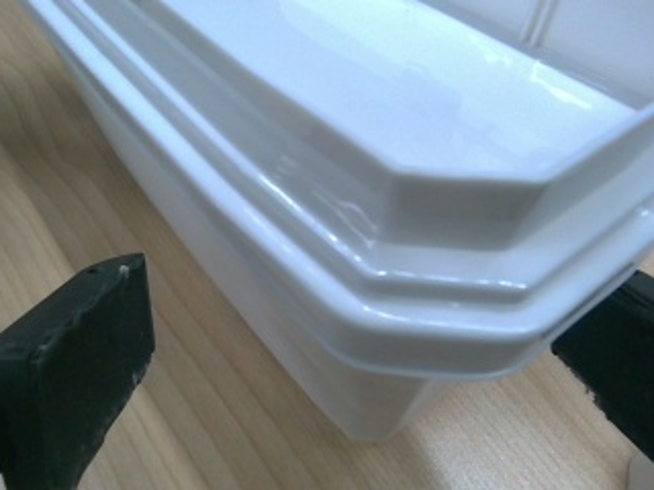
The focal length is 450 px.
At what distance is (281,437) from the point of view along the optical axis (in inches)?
6.34

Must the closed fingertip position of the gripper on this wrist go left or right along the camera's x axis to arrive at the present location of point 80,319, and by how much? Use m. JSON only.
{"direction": "left", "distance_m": 0.041}

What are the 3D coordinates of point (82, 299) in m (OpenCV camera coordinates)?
(-0.038, 0.008, 0.067)

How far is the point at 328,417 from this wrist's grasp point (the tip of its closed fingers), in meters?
0.08

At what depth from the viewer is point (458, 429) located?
0.16 meters

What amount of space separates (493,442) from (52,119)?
28.8 centimetres

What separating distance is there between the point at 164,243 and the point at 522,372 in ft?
0.54

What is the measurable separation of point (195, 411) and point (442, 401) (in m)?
0.09

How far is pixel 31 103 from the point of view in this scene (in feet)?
0.89

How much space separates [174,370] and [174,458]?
0.03 meters

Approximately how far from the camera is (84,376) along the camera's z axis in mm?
64

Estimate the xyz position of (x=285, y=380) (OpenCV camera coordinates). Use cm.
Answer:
(-1.6, 5.3, 17.3)

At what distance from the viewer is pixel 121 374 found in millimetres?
74

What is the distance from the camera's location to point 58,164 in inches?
9.46

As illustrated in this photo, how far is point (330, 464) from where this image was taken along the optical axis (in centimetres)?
15.6

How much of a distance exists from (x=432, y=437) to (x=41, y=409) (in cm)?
13.7

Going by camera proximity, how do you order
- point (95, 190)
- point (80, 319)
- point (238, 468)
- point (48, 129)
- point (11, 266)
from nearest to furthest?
point (80, 319) < point (238, 468) < point (11, 266) < point (95, 190) < point (48, 129)

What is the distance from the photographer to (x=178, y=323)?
186 mm

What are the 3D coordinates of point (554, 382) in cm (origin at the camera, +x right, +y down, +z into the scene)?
(8.6, 5.2, 17.1)

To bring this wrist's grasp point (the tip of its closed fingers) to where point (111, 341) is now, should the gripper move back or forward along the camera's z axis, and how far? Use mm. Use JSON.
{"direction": "back", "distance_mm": 42}

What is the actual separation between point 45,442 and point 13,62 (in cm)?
33.5

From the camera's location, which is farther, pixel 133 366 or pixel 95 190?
pixel 95 190

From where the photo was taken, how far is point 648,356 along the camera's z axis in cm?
6.7

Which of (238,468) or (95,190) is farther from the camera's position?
(95,190)

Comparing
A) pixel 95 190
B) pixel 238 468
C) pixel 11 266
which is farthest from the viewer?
pixel 95 190

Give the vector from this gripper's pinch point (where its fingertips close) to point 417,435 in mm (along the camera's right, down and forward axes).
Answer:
(28, 63, 48)

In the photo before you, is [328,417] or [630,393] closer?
[630,393]
